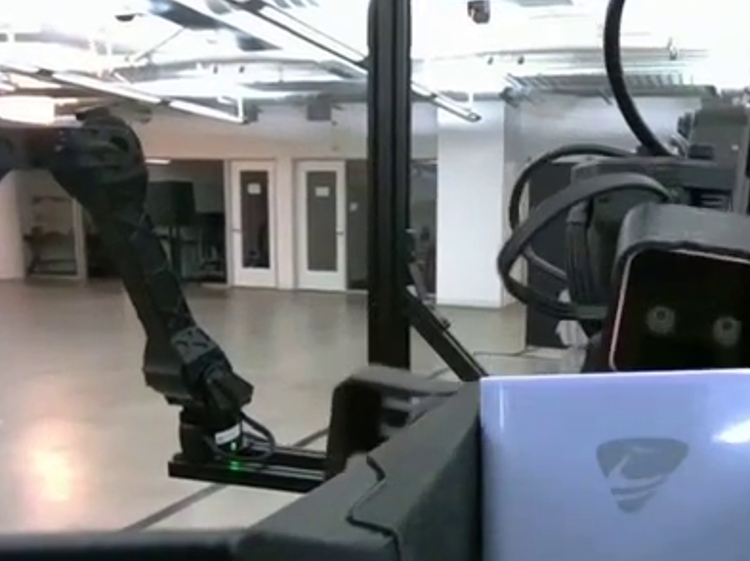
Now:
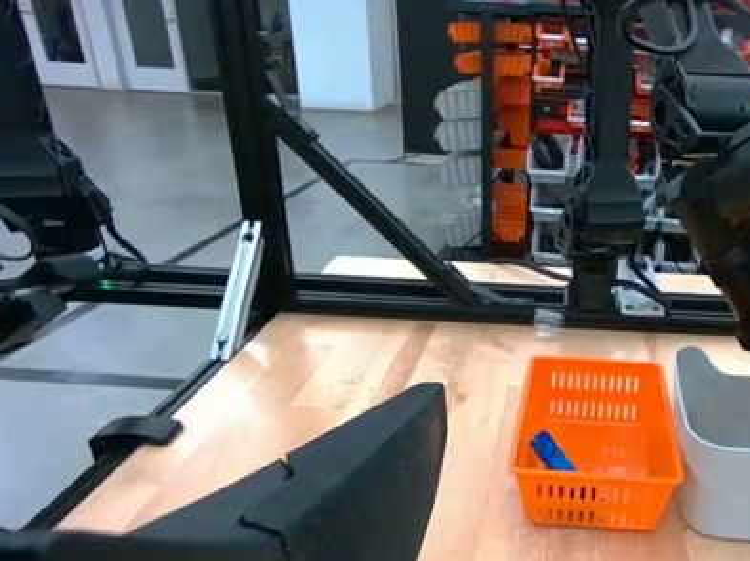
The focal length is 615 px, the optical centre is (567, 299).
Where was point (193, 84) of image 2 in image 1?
[349, 285]
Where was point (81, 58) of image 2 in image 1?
[267, 264]
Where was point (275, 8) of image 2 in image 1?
[425, 222]
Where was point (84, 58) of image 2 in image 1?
[270, 264]
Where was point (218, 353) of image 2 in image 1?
hidden
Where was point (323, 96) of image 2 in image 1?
[457, 294]
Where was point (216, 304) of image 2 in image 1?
hidden
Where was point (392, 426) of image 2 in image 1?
on the gripper
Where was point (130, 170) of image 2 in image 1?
[285, 358]
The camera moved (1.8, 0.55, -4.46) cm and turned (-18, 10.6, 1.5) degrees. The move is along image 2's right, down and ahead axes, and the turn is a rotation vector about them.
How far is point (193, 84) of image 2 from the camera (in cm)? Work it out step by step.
Same point in image 1: (349, 285)
Lens distortion: small
Corrected for the turn = (349, 285) rotated by (18, -10.6, -1.5) degrees = (188, 80)
Parallax in x = 188 - 193 = -5 px, too small to triangulate
Estimated depth ~ 511.7 cm
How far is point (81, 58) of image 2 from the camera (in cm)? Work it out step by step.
Same point in image 1: (267, 264)
Lens distortion: too large to triangulate
Estimated depth ~ 489.8 cm
